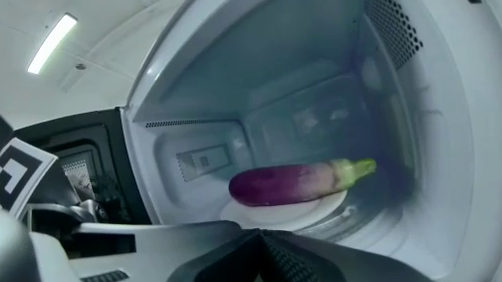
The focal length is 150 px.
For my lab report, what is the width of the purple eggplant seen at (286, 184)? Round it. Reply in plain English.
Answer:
The purple eggplant seen at (286, 184) measures 4 centimeters across.
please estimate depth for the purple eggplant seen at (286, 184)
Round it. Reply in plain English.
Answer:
The purple eggplant seen at (286, 184) is at a depth of 15 centimeters.
